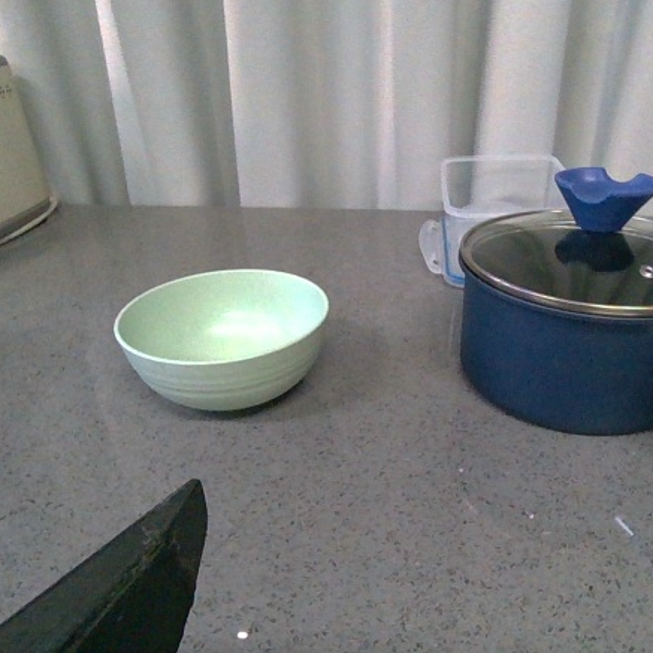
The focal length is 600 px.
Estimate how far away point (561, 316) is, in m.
0.32
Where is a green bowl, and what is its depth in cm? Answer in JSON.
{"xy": [218, 339], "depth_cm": 43.8}
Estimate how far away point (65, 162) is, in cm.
76.6
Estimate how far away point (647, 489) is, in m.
0.33
